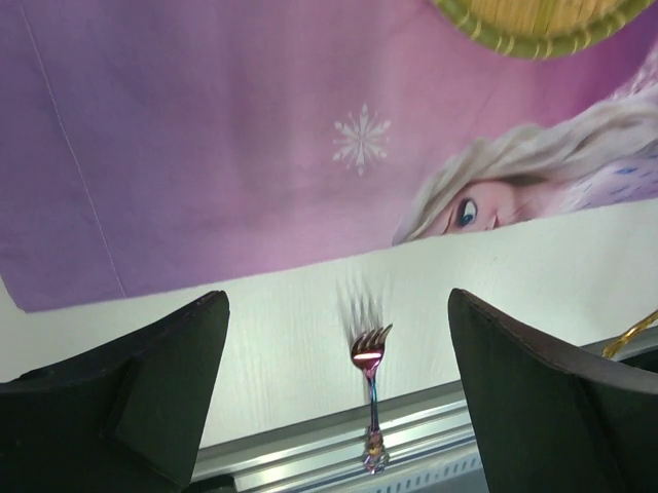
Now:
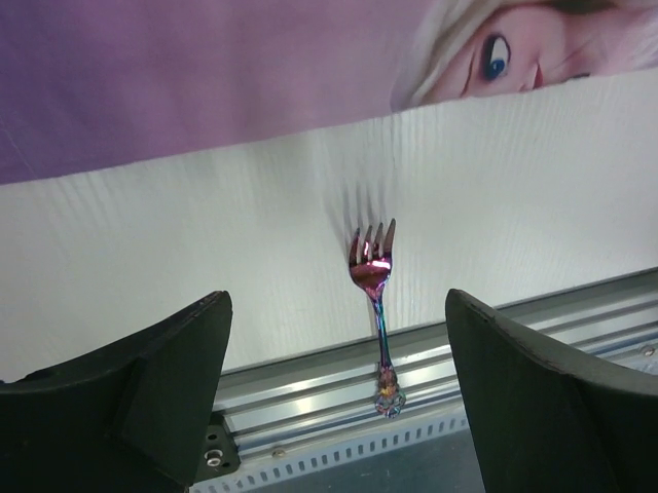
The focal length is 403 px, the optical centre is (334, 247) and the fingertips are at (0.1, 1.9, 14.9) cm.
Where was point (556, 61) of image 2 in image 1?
[509, 213]
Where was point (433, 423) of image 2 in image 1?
[411, 478]
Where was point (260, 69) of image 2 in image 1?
[301, 223]
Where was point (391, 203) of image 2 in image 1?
[387, 307]
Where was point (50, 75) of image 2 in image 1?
[153, 230]
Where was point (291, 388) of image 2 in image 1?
[292, 451]
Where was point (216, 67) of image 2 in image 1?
[270, 223]
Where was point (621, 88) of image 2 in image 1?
[555, 225]
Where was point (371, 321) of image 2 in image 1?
[364, 394]
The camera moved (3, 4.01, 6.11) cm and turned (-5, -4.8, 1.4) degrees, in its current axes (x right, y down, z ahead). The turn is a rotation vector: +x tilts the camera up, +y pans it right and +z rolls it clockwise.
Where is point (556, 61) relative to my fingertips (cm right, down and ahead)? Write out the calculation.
Same point in image 1: (509, 213)
Lens distortion: small
With the camera's turn undone = (509, 213) rotated by (5, 4.8, -1.4) degrees = (552, 170)
Disparity in y = 170 - 61 = 109 px
Pixels from centre = 170 - 247 = -77 px
Depth = (focal length · move down - pixels from centre · move ahead) / disparity = (403 · 4.01 - (-77) · 6.11) / 109 = (1616.03 - (-470.47)) / 109 = 2086.5 / 109 = 19.1 cm
Right of the camera ≈ 10.7 cm
Down from the camera ≈ -9.0 cm
Offset = (right, down, depth) - fingertips = (10.7, -9.0, 19.1) - (0.1, 1.9, 14.9) = (10.6, -10.9, 4.2) cm
If I closed now, would that point be between the fingertips? no
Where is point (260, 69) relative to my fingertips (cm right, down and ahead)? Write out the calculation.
Same point in image 1: (301, 223)
Lens distortion: small
With the camera's turn undone = (301, 223) rotated by (5, 4.8, -1.4) degrees = (334, 188)
Disparity in y = 188 - 69 = 119 px
Pixels from centre = 188 - 247 = -59 px
Depth = (focal length · move down - pixels from centre · move ahead) / disparity = (403 · 4.01 - (-59) · 6.11) / 119 = (1616.03 - (-360.49)) / 119 = 1976.52 / 119 = 16.6 cm
Right of the camera = (x - centre x) · depth / focal length = (260 - 334) · 16.6 / 403 = -3.0 cm
Down from the camera = (y - centre y) · depth / focal length = (69 - 247) · 16.6 / 403 = -7.3 cm
Offset = (right, down, depth) - fingertips = (-3.0, -7.3, 16.6) - (0.1, 1.9, 14.9) = (-3.1, -9.2, 1.7) cm
If I closed now, would that point be between the fingertips? no
